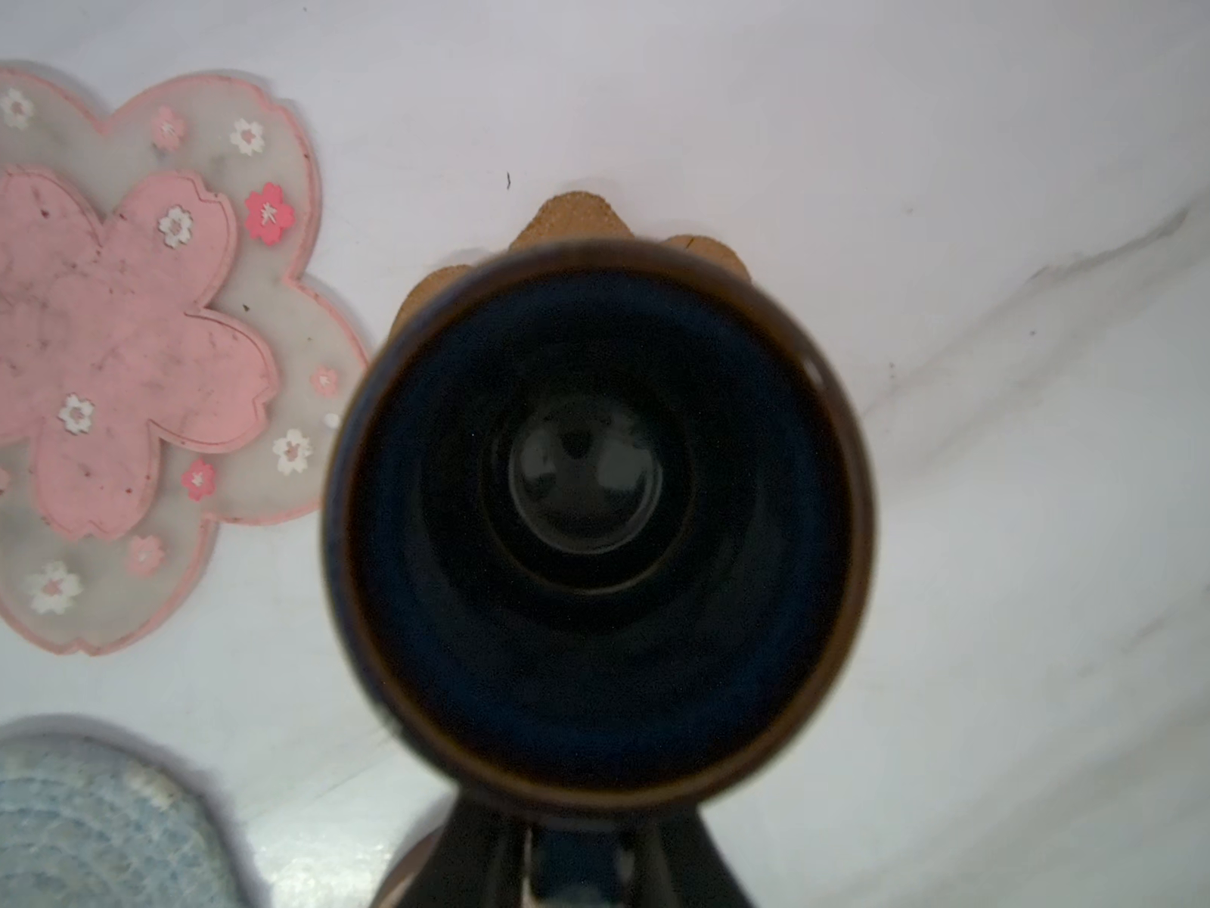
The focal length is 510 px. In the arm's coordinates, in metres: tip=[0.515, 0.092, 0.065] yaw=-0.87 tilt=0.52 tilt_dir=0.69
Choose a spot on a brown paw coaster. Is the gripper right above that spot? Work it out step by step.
Brown paw coaster: pixel (572, 216)
Where the gripper would land: (561, 719)
Offset right in the picture ≈ 0.003 m
Offset up in the picture ≈ 0.107 m
Picture right, in the arm's axes = (cos(yaw), sin(yaw)) = (cos(-0.87), sin(-0.87)) = (0.645, -0.764)
Picture up, in the arm's axes = (-sin(yaw), cos(yaw)) = (0.764, 0.645)
Move = offset right × picture right + offset up × picture up = 0.003 × (0.645, -0.764) + 0.107 × (0.764, 0.645) = (0.084, 0.067) m
New position = tip + move = (0.515, 0.092) + (0.084, 0.067) = (0.599, 0.159) m
Length of the move = √(0.084² + 0.067²) = 0.107 m
Lined up (within 0.02 m)? 0.107 ≥ 0.02, so no
